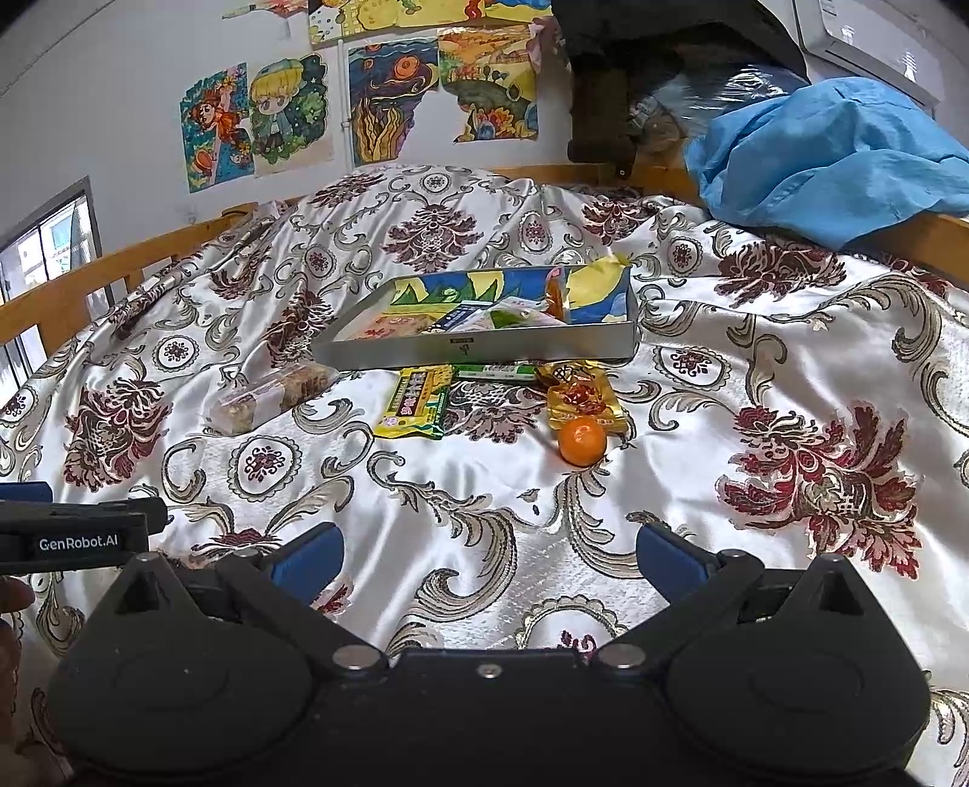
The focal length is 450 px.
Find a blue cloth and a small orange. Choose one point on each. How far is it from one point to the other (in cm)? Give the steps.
Blue cloth: pixel (833, 162), depth ≈ 34.8 cm
Small orange: pixel (580, 438), depth ≈ 30.6 cm
Difference in the image plane ≈ 45.9 cm
Depth difference = 34.8 - 30.6 = 4.2 cm
Distance = sqrt(difference in the image plane^2 + depth difference^2) = sqrt(45.9^2 + 4.2^2) = 46.1 cm
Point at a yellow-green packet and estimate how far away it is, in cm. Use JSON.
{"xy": [418, 402], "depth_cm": 39.1}
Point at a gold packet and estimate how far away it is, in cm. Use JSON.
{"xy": [580, 389], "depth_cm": 36.7}
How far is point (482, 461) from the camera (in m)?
0.32
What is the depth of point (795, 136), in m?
0.37
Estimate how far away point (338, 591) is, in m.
0.22
